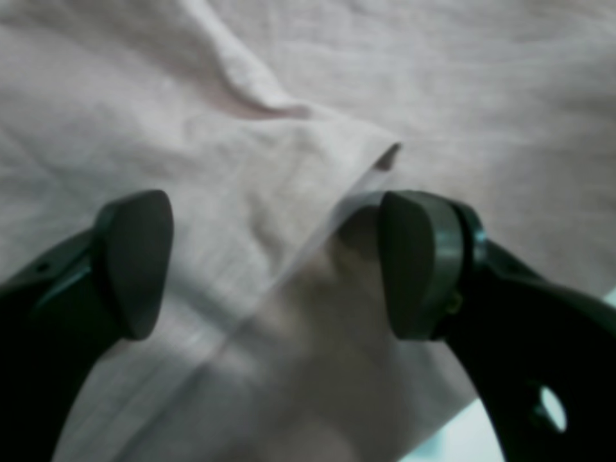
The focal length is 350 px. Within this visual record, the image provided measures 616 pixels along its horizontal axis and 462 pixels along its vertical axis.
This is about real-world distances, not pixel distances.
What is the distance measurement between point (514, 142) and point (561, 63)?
3.8cm

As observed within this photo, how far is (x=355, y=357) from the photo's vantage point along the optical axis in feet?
0.419

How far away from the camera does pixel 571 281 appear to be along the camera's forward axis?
13.1 cm

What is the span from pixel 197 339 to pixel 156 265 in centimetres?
3.9

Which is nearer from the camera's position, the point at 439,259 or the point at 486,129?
the point at 439,259

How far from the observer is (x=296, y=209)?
0.130 metres

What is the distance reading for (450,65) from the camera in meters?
0.145

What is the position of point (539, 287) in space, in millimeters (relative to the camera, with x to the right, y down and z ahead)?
(41, 10, 65)

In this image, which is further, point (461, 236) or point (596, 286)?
point (596, 286)

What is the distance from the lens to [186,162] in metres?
0.136

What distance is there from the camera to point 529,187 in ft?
0.445

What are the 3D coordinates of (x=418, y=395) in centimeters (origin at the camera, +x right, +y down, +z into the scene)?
(3.9, 5.8, 12.5)

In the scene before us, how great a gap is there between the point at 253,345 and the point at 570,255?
0.392 ft

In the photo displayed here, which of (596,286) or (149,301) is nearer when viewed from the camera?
(149,301)

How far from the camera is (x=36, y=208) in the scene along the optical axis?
0.449 feet

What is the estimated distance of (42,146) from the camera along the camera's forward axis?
136mm

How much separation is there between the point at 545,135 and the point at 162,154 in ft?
0.489

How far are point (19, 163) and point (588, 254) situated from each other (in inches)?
8.80

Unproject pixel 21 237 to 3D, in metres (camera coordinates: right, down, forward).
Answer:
(-0.118, 0.003, 0.135)

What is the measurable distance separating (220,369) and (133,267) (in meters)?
0.058

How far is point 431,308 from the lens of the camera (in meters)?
0.080
